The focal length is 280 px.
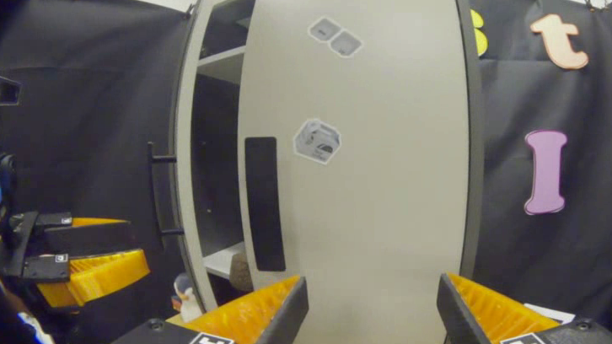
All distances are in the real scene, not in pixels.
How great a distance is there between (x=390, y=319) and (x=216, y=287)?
405mm

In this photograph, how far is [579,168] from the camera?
1.642 feet

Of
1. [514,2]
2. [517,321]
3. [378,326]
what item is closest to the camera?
[517,321]

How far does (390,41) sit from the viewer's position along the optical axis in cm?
28.0

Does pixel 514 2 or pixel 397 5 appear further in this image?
pixel 514 2

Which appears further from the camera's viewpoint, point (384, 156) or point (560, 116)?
point (560, 116)

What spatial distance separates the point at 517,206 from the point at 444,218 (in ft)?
1.992

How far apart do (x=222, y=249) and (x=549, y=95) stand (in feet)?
3.450

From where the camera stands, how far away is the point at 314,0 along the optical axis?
0.308 meters

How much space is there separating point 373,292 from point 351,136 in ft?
0.760

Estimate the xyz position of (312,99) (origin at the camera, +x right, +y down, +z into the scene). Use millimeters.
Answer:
(5, -99, 319)

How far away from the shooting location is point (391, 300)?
1.015 ft

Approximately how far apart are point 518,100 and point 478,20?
14.22 inches

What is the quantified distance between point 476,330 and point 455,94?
277mm

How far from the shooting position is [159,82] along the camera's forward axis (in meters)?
0.772

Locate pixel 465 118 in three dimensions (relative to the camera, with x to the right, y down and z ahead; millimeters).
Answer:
(175, -70, 258)

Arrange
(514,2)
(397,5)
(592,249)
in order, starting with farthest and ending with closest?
(514,2)
(592,249)
(397,5)

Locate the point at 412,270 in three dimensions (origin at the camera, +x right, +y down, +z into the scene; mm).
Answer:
(127, 140, 296)

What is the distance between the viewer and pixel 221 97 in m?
0.617

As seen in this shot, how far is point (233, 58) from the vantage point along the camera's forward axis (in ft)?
1.562

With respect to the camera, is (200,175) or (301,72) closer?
(301,72)

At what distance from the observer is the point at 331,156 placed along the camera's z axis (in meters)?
0.317

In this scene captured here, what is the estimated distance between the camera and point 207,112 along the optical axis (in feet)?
1.904
